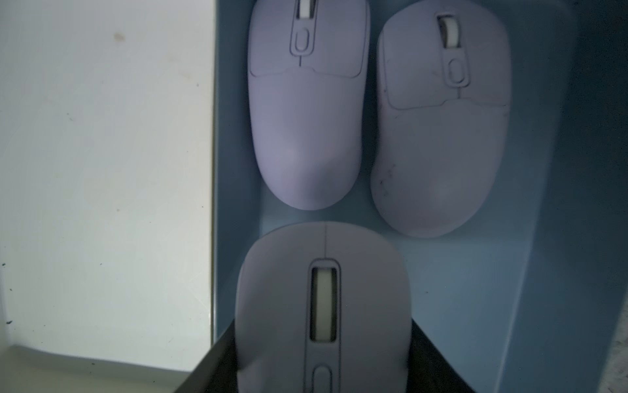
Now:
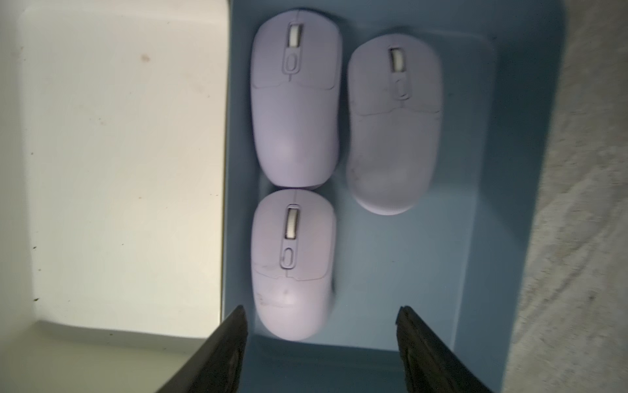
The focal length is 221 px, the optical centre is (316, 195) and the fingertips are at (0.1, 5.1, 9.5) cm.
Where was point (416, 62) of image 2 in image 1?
[477, 35]
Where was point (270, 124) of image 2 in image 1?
[273, 126]
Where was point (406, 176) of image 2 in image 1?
[458, 191]
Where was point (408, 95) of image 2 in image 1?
[467, 80]
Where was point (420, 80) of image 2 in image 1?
[483, 59]
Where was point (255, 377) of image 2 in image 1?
out of view
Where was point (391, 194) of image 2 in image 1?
[435, 212]
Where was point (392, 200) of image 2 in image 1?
[436, 220]
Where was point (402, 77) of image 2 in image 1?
[458, 56]
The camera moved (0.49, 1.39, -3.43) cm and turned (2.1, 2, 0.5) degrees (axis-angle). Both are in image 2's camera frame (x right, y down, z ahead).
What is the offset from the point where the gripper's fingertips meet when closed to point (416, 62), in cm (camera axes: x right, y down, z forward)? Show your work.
Match in image 1: (477, 35)
Lens distortion: small
Without the rotation = (477, 35) rotated by (-2.1, -2, -0.5) degrees = (460, 49)
Disparity in x = 460 - 416 = 44 px
Pixels from centre = 460 - 316 = 144 px
Depth = (focal length * move right - pixels from centre * move ahead) / disparity = (221 * 0.49 - 144 * (-3.43)) / 44 = (108.29 - (-493.92)) / 44 = 602.21 / 44 = 13.7 cm
Right of the camera ≈ 6.2 cm
Down from the camera ≈ -7.7 cm
From the fingertips = (right, down, depth) - fingertips = (6.2, -7.7, 13.7) - (0.1, 5.1, 9.5) = (6.1, -12.8, 4.2) cm
Is that point where the fingertips would close? no
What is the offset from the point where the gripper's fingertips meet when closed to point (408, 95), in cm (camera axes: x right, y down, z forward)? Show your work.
Match in image 1: (467, 80)
Lens distortion: small
Without the rotation = (467, 80) rotated by (-2.1, -2, -0.5) degrees = (452, 91)
Disparity in x = 452 - 408 = 44 px
Pixels from centre = 452 - 316 = 136 px
Depth = (focal length * move right - pixels from centre * move ahead) / disparity = (221 * 0.49 - 136 * (-3.43)) / 44 = (108.29 - (-466.48)) / 44 = 574.77 / 44 = 13.1 cm
Right of the camera ≈ 5.4 cm
Down from the camera ≈ -5.5 cm
From the fingertips = (right, down, depth) - fingertips = (5.4, -5.5, 13.1) - (0.1, 5.1, 9.5) = (5.3, -10.6, 3.6) cm
Is that point where the fingertips would close? no
